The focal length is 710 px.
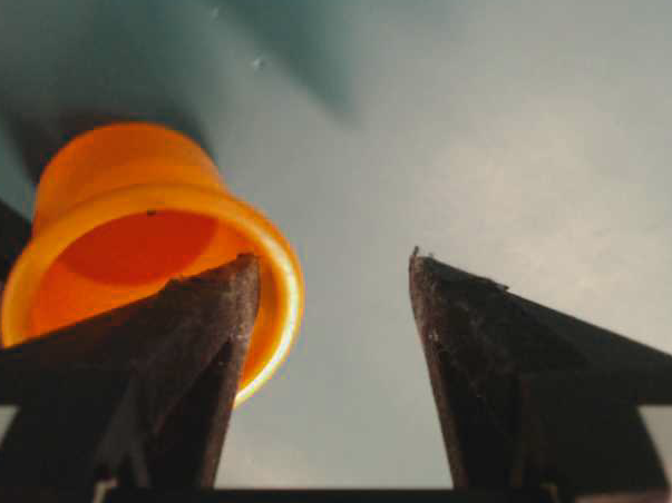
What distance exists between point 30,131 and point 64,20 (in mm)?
31

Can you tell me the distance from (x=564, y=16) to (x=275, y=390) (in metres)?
0.142

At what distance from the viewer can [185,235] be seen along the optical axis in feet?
0.620

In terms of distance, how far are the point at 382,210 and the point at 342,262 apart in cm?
2.0

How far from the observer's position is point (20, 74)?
0.177 m

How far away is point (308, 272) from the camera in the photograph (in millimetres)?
213

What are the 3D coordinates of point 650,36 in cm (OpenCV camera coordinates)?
(8.3, -5.7, 18.8)

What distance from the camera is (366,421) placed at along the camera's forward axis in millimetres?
244

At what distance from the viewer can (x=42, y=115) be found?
18.2cm

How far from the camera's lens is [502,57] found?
0.183m

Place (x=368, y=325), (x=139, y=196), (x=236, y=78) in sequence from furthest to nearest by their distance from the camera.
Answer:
(x=368, y=325)
(x=236, y=78)
(x=139, y=196)

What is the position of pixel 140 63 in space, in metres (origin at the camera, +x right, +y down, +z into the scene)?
(-0.049, -0.047, 0.177)

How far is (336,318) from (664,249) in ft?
0.339

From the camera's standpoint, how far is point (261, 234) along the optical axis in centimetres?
16.1

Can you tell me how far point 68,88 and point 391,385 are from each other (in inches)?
5.32

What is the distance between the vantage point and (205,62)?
0.585ft

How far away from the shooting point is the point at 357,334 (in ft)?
0.739

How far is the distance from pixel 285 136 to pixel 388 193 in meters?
0.033

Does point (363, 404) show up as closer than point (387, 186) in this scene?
No

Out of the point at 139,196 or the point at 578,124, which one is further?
the point at 578,124

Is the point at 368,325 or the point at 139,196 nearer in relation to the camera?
the point at 139,196

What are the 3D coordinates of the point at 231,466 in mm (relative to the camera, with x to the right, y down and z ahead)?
(-36, 75, 247)

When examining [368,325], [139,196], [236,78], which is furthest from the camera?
[368,325]
